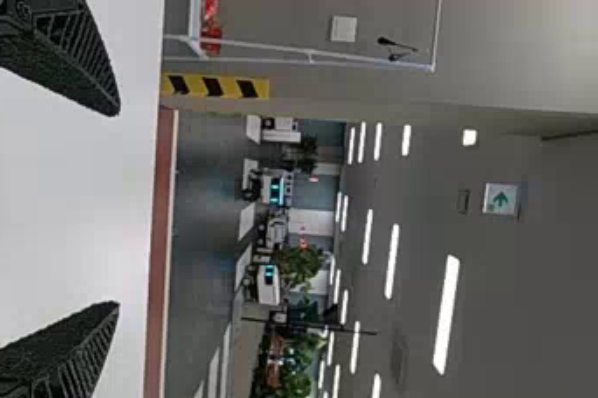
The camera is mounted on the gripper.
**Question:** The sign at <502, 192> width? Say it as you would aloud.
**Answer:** Twenty-four centimetres

